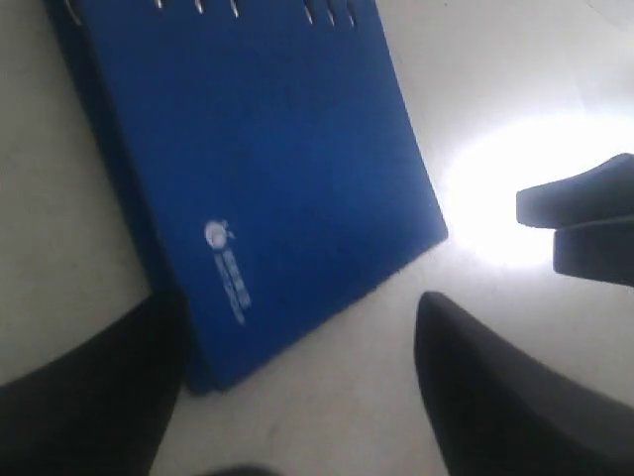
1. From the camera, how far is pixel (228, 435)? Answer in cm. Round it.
Approx. 17 cm.
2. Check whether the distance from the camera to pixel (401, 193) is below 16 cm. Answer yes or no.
No.
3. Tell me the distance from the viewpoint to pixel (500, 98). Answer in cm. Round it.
Approx. 46 cm.
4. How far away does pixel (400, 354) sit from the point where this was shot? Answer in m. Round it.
Approx. 0.25 m.
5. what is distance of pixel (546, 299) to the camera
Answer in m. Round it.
Approx. 0.40 m.
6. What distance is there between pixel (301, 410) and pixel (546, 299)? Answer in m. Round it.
Approx. 0.28 m.
